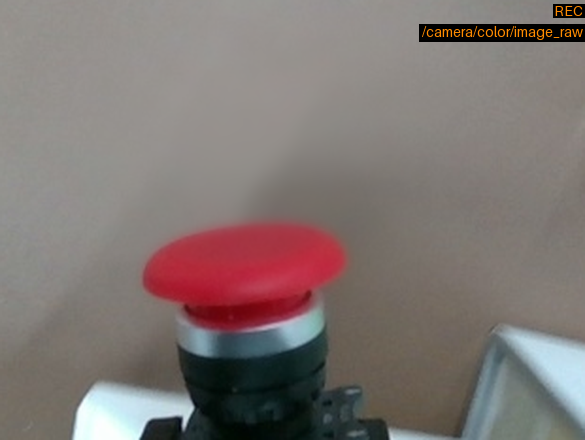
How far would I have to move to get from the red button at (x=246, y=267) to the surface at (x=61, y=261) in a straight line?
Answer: Around 33.4 centimetres.
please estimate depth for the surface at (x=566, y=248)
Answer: Around 45.5 centimetres.
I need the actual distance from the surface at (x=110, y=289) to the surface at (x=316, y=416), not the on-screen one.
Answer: Around 32.2 centimetres.
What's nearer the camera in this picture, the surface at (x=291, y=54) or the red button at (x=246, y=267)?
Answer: The red button at (x=246, y=267).
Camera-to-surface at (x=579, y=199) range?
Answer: Around 44.8 centimetres.
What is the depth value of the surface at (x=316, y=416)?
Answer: Around 15.2 centimetres.
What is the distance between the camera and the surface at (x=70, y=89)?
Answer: Around 42.2 centimetres.
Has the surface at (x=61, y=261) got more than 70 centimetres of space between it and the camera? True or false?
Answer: False.
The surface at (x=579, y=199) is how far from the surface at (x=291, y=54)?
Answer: Around 19.9 centimetres.
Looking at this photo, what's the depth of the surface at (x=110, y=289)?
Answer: Around 45.2 centimetres.
